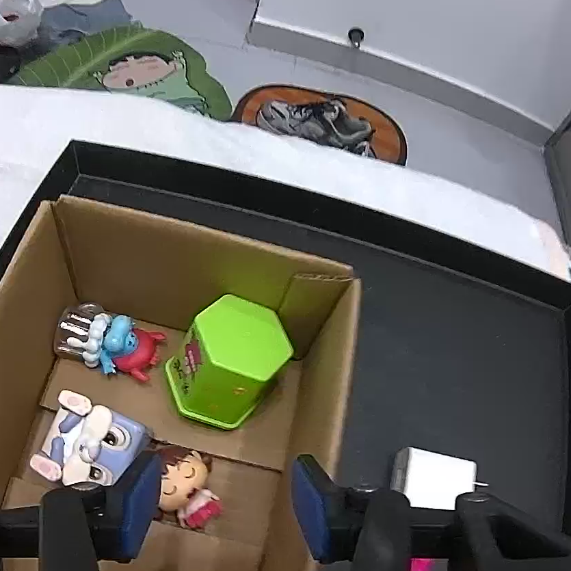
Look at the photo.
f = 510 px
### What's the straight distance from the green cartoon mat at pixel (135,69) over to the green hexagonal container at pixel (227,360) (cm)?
111.1 centimetres.

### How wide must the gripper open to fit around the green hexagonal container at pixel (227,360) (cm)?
5.0 centimetres.

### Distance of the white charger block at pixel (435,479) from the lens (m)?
0.275 metres.

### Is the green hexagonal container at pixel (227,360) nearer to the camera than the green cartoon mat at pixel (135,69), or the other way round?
The green hexagonal container.

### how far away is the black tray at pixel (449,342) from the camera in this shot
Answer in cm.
33.6 centimetres.

